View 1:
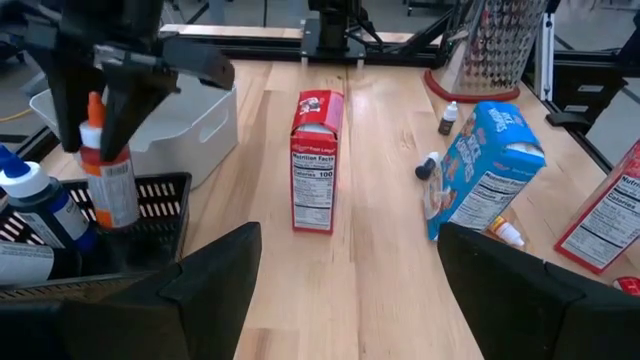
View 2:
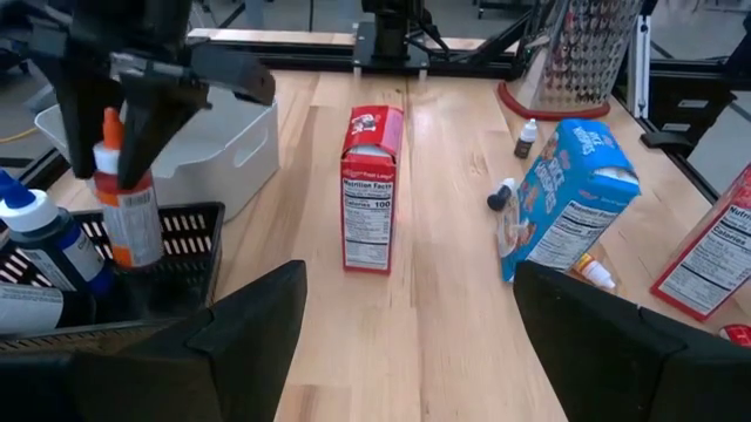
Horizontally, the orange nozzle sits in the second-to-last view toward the left.
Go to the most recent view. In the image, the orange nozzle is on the left.
